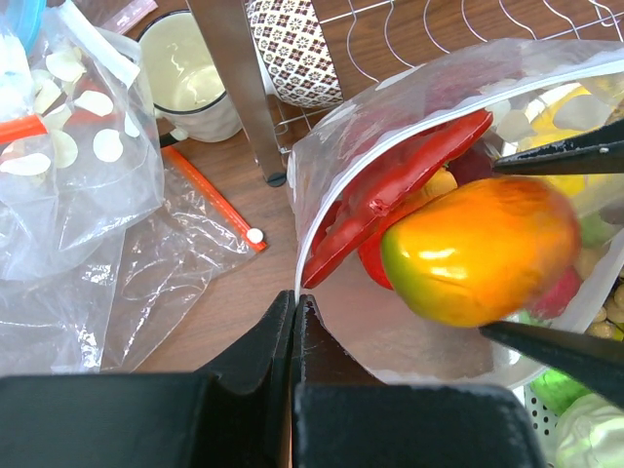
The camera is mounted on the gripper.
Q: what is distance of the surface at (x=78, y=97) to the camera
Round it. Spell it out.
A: Thirty-one centimetres
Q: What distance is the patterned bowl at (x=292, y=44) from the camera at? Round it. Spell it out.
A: Twenty-six centimetres
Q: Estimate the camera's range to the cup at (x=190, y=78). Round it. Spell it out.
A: Thirty-eight centimetres
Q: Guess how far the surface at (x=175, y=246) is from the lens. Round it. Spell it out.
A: Thirty-six centimetres
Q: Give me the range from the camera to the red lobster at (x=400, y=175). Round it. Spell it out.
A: Eleven centimetres
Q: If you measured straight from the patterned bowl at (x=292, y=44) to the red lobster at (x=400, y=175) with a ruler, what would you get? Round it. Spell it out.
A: Nineteen centimetres
